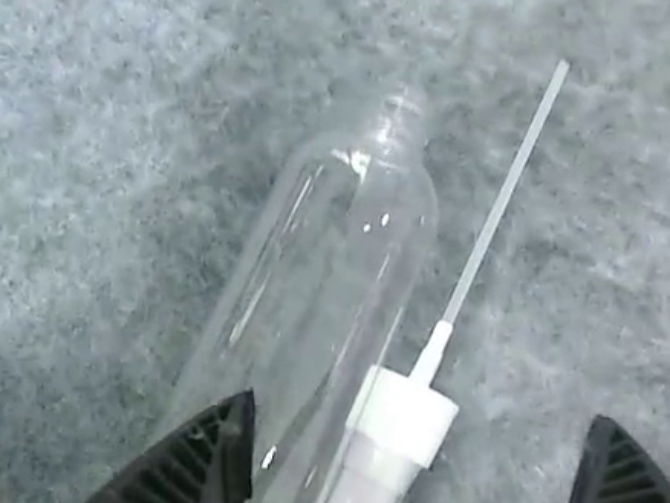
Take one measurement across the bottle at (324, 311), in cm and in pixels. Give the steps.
Actual size ≈ 4.5 cm
Opposite edges: (232, 272), (389, 338)
Size in pixels = √((389 − 232)² + (338 − 272)²) = 170 px
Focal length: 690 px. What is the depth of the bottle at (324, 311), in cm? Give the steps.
Distance = focal length × actual size / size in pixels = 690 × 4.5 / 170 = 18.3 cm
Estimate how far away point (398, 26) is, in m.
0.198
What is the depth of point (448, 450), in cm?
17.5
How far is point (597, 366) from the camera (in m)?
0.180
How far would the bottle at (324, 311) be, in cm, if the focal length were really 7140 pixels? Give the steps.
Distance = focal length × actual size / size in pixels = 7140 × 4.5 / 170 = 189.0 cm
